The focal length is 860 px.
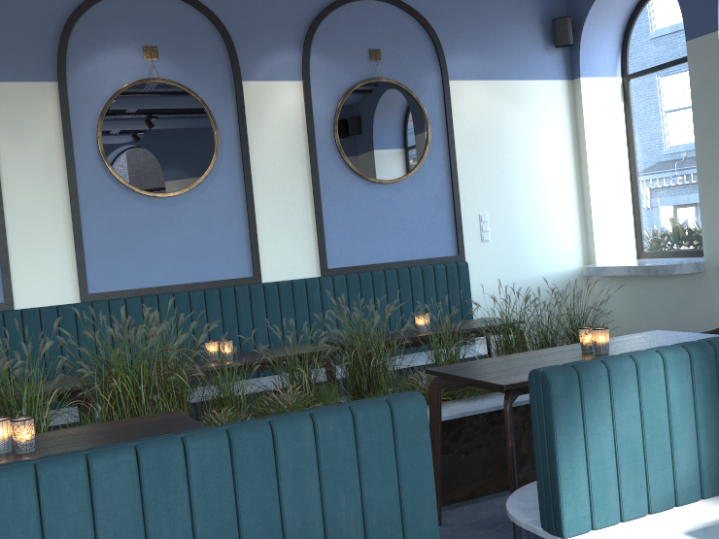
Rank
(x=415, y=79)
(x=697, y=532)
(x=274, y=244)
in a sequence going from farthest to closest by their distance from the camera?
1. (x=415, y=79)
2. (x=274, y=244)
3. (x=697, y=532)

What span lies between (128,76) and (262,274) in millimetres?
1721

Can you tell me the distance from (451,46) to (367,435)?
18.2 ft

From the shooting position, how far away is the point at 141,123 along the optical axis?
623cm

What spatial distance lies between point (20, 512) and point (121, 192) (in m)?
4.48

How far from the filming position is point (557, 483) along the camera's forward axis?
99.0 inches

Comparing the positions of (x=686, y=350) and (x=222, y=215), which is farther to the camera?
(x=222, y=215)

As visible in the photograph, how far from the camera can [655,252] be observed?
764cm

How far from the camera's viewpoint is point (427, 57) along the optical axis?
7151 mm

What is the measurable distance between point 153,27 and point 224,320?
2.18 m

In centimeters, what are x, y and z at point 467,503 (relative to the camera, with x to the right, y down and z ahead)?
(56, 120, 440)

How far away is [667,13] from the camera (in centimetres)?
725

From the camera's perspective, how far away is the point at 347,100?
22.5 ft

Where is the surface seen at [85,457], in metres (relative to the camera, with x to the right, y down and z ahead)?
(-0.64, 0.44, 2.04)

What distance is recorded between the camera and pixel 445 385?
13.3 ft

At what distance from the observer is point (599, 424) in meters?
2.56

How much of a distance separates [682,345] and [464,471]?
1908 mm

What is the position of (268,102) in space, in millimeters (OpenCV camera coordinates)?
(-692, -1276, 6616)

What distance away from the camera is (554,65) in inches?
301

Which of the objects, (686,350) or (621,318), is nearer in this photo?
(686,350)

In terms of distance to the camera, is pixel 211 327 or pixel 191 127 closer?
pixel 211 327

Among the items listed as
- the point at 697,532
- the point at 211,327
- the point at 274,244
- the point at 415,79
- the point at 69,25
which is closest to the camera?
the point at 697,532

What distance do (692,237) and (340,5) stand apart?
3524 millimetres
